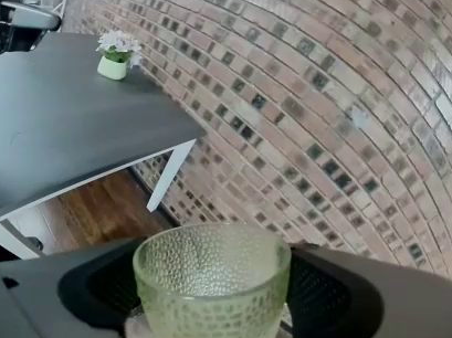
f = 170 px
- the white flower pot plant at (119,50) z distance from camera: 0.554 m
